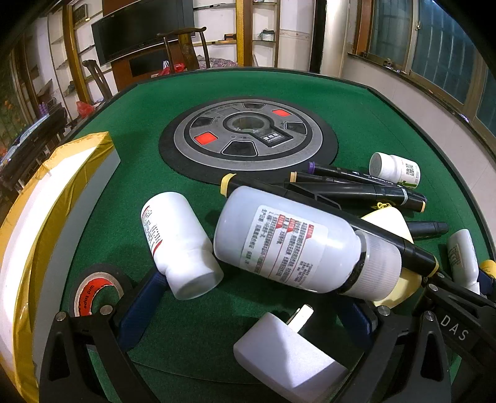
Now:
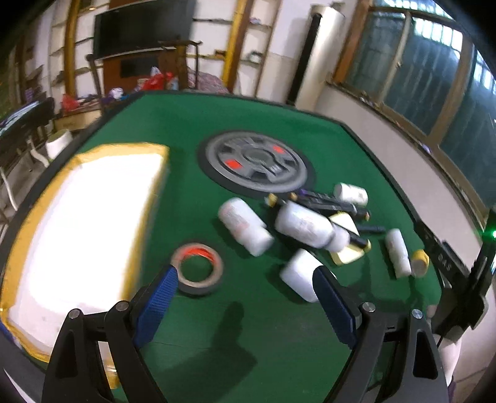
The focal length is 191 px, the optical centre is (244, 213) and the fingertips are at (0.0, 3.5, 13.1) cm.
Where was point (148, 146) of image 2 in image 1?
[91, 137]
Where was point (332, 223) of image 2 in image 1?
[362, 229]
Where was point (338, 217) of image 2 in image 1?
[377, 213]
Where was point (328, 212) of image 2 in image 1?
[359, 203]
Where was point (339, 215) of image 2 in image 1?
[380, 209]
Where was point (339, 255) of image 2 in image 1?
[375, 302]
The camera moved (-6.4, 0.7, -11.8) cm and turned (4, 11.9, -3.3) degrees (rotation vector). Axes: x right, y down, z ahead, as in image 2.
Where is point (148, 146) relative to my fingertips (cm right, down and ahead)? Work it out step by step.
Same point in image 1: (91, 137)
Lens distortion: too large to triangulate
Depth ~ 23.8 cm
Right of the camera ~ -14.0 cm
Down from the camera ~ -9.7 cm
Offset = (right, down, depth) - fingertips = (-14.0, -9.7, 23.8) - (0.0, 3.5, 13.1) = (-14.0, -13.2, 10.7) cm
Would closing now pinch that exact spot? no
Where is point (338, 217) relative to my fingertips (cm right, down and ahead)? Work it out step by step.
Same point in image 1: (377, 213)
Lens distortion: too large to triangulate
Depth ~ 23.0 cm
Right of the camera ~ 12.3 cm
Down from the camera ~ 0.5 cm
Offset = (right, down, depth) - fingertips = (12.3, 0.5, 23.0) - (0.0, 3.5, 13.1) = (12.3, -3.0, 9.9) cm
Would closing now pinch that exact spot? no
